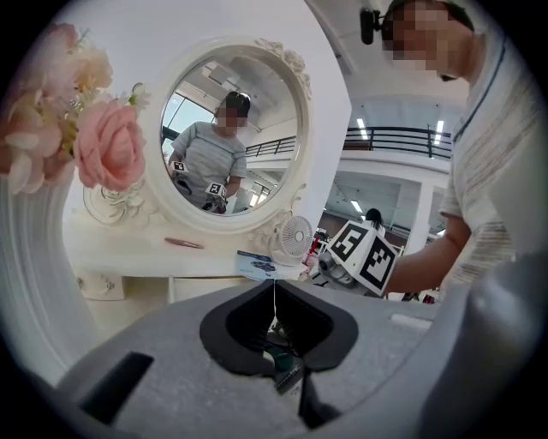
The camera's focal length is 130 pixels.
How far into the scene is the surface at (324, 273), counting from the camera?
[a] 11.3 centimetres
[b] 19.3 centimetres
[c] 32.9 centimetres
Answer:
b
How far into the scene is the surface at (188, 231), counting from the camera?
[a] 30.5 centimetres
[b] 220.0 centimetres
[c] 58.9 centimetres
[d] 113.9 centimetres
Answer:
a
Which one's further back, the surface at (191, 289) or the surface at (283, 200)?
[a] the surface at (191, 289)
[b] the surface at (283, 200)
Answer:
b
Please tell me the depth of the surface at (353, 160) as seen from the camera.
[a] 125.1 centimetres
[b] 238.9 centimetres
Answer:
b
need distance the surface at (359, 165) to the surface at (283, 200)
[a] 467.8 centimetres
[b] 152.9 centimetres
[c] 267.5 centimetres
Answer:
c
